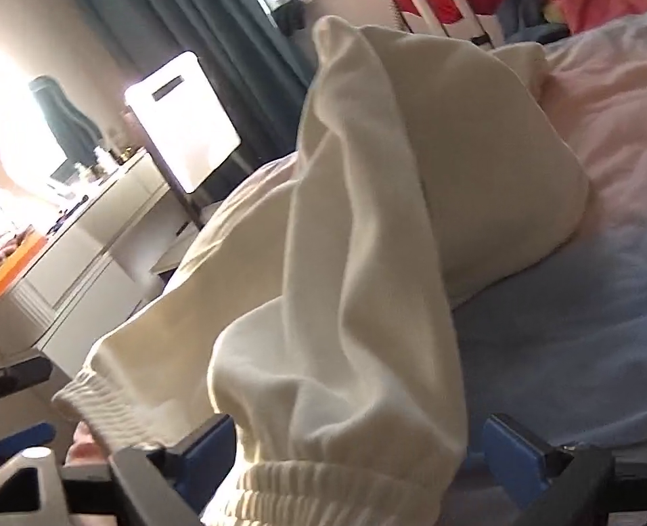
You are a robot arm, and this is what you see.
### How far away does the surface at (574,413) sit from the point where this was shot? In centimeters, please.
23 centimetres.

### Taking depth into account, what's the distance between the surface at (168,1) and the surface at (560,72)? In centimeters, please.
176 centimetres.

### Tell me which of the surface at (145,477) and the surface at (168,1) sits nearer to the lens.
The surface at (145,477).

### What's farther from the viewpoint: the surface at (607,116) or the surface at (560,72)?
The surface at (560,72).

### How far away does the surface at (42,126) sit from the point where this was shot? In centimeters, please.
169 centimetres.

### How far does the surface at (135,5) lie from the point of view of this shot? In centimeters, please.
179 centimetres.

### Distance of the surface at (607,116) relative to the surface at (574,413)? In centimeters, please.
29 centimetres.

